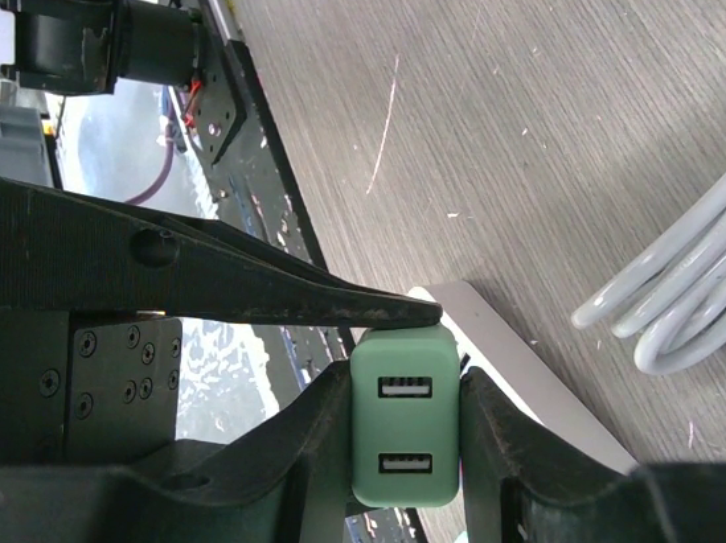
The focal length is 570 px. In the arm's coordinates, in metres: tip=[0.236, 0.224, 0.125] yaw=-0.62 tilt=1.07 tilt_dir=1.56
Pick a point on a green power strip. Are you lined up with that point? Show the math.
Green power strip: pixel (405, 371)
Where the gripper would land if lowered straight down: (618, 337)
Error right in the image: about 0.014 m (measured parallel to the ground, though from here the point appears left of the landing spot)
Error up in the image: about 0.005 m (measured parallel to the ground, though from here the point appears below the landing spot)
Image right, in the arm's axes = (cos(yaw), sin(yaw)) = (cos(-0.62), sin(-0.62)) = (0.814, -0.581)
Image up, in the arm's axes = (-sin(yaw), cos(yaw)) = (0.581, 0.814)
Move = error right * image right + error up * image up = 0.014 * (0.814, -0.581) + 0.005 * (0.581, 0.814) = (0.014, -0.004) m
Goal = tip + move = (0.236, 0.224) + (0.014, -0.004) = (0.250, 0.220) m
Length of the move = sqrt(0.014^2 + (-0.004)^2) = 0.015 m
Lined up (within 0.02 m)? 0.015 < 0.02, so yes
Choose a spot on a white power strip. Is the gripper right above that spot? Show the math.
White power strip: pixel (499, 352)
Where the gripper would land if lowered straight down: (618, 337)
Error right in the image: about -0.047 m
Error up in the image: about -0.009 m
Image right, in the arm's axes = (cos(yaw), sin(yaw)) = (cos(-0.62), sin(-0.62)) = (0.814, -0.581)
Image up, in the arm's axes = (-sin(yaw), cos(yaw)) = (0.581, 0.814)
Move = error right * image right + error up * image up = -0.047 * (0.814, -0.581) + (-0.009) * (0.581, 0.814) = (-0.043, 0.020) m
Goal = tip + move = (0.236, 0.224) + (-0.043, 0.020) = (0.193, 0.244) m
Length of the move = sqrt((-0.043)^2 + 0.020^2) = 0.047 m
Lined up (within 0.02 m)? 0.047 >= 0.02, so no
